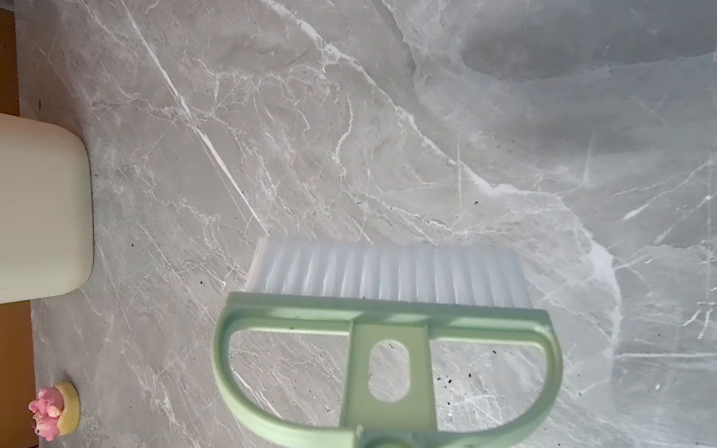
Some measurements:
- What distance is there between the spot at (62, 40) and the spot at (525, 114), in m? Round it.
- 0.57 metres
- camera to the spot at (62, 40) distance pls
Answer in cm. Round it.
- 57 centimetres
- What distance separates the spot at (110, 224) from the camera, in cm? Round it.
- 50 centimetres
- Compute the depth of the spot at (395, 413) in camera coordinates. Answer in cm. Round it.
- 11 centimetres
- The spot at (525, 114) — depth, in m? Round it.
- 0.23 metres
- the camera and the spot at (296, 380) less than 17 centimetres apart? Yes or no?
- no
